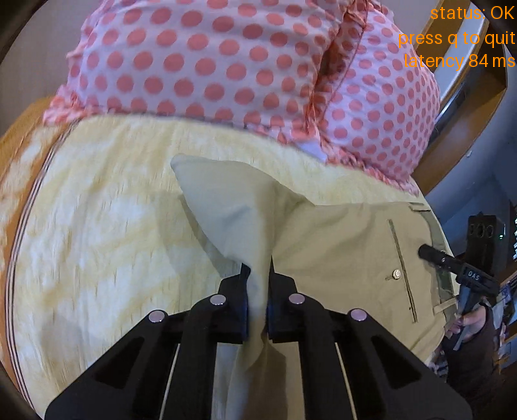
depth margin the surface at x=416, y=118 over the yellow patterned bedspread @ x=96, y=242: 204 millimeters
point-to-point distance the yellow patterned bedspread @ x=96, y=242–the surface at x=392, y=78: 518 millimeters
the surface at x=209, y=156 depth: 222 millimeters
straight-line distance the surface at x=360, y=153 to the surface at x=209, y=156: 324 millimeters
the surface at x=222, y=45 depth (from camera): 194 millimeters
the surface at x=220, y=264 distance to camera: 151 millimeters
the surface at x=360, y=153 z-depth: 377 millimeters
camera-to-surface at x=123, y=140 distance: 188 millimeters
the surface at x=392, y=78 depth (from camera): 268 millimeters
